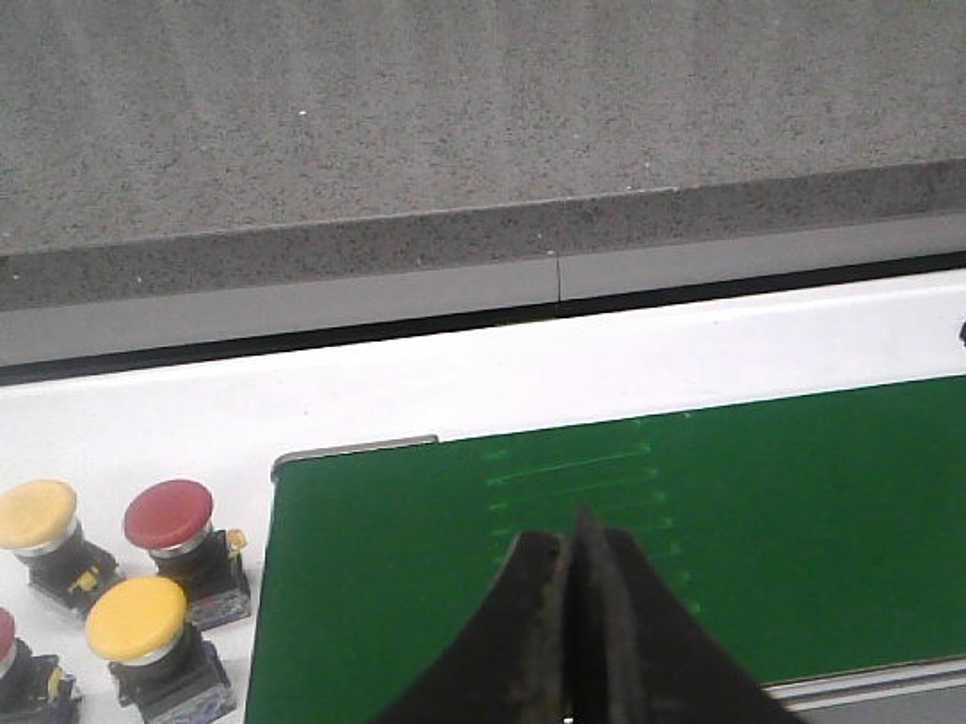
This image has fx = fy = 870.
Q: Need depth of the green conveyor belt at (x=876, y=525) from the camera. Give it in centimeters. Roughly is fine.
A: 38 cm
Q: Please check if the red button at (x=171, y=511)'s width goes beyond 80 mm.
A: no
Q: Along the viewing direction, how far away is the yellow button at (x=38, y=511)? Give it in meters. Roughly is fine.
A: 0.40 m
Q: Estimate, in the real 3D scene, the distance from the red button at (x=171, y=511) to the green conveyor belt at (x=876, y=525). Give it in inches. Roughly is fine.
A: 12 in
